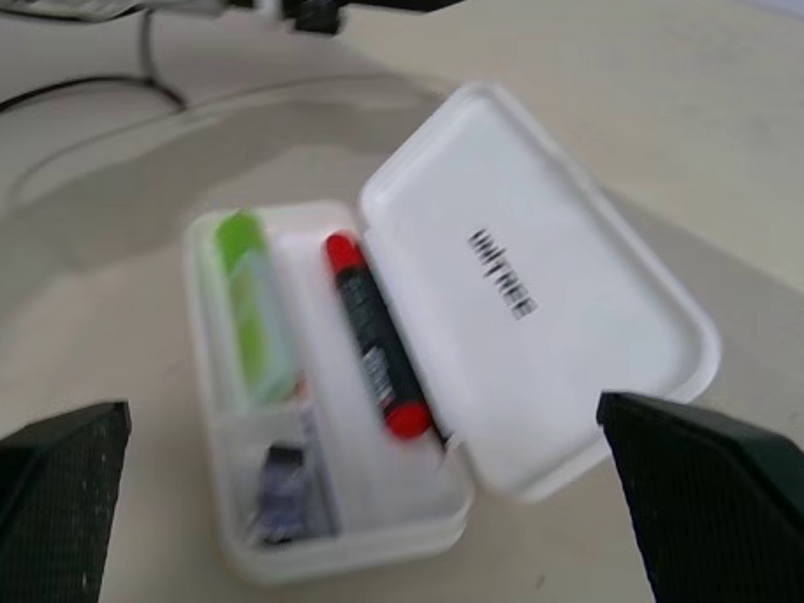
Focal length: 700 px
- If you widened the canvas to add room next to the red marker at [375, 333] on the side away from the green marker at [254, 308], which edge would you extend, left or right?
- Right.
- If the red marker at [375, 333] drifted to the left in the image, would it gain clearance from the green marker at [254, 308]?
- No.
